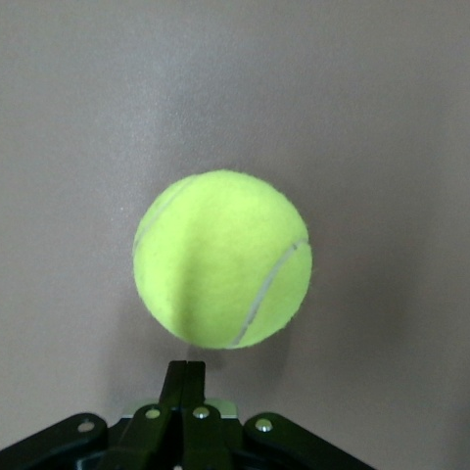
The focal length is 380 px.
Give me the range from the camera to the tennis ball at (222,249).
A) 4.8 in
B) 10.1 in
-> A
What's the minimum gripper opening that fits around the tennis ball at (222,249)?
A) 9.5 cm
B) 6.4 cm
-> B
